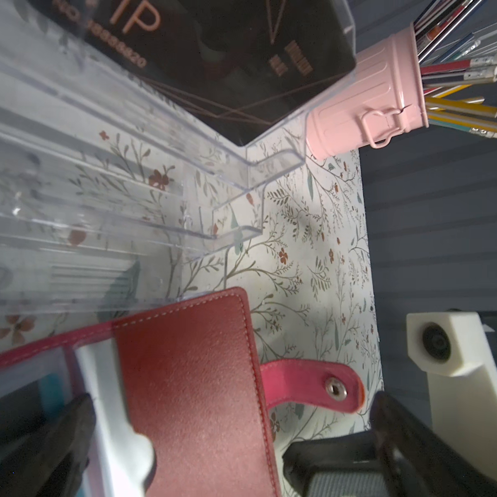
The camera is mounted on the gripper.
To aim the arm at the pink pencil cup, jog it 0.149 metres right and 0.080 metres up.
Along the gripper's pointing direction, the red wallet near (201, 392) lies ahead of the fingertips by 0.018 metres.
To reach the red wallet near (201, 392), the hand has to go left.
